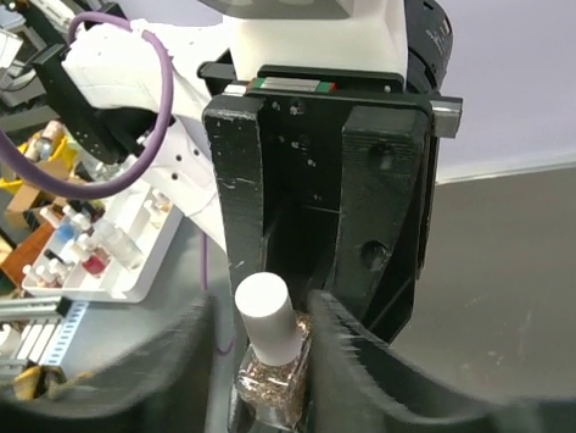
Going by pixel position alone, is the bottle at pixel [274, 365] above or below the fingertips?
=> Below
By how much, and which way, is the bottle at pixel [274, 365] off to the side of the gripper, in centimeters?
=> Right: 0.3 centimeters
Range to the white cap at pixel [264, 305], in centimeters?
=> 13.6 centimeters
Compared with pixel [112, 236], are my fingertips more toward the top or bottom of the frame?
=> Bottom
